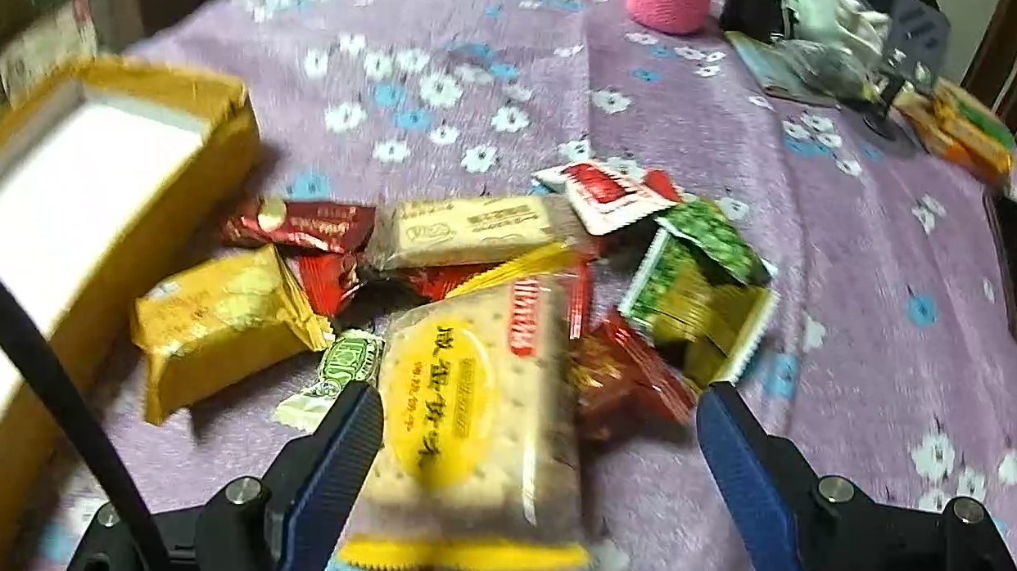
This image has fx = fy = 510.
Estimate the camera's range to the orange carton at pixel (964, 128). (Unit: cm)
30.7 cm

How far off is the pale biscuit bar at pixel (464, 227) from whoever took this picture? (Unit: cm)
20.4 cm

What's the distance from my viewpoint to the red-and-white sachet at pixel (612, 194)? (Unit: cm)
21.7 cm

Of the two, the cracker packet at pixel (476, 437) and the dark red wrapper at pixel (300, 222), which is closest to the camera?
The cracker packet

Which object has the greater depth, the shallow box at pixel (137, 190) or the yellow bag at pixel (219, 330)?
The shallow box

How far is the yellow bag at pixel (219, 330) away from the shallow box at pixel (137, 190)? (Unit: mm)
152 mm

